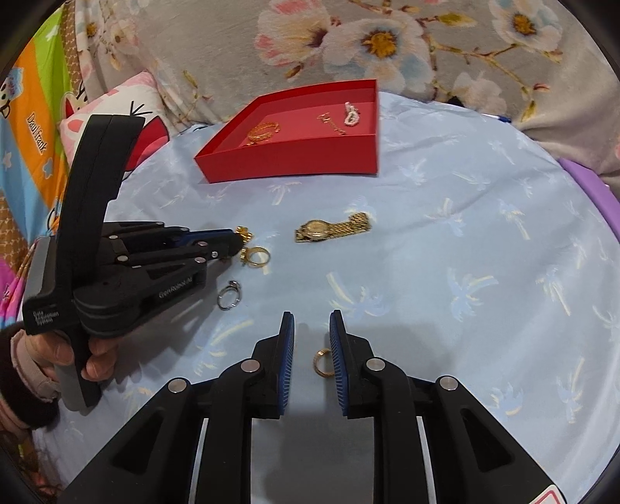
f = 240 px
Depth-wise, of the spot at pixel [391, 195] and the spot at pixel [475, 121], the nearer is the spot at pixel [391, 195].
A straight line from the spot at pixel [495, 190] to the spot at pixel [162, 218] would be 0.424 metres long.
In this image, the depth of the spot at pixel [162, 218] is roughly 0.281 metres.
As for the spot at pixel [226, 388] and the spot at pixel [495, 190], the farther away is the spot at pixel [495, 190].
In this image, the depth of the spot at pixel [507, 200] is roughly 0.196 metres.
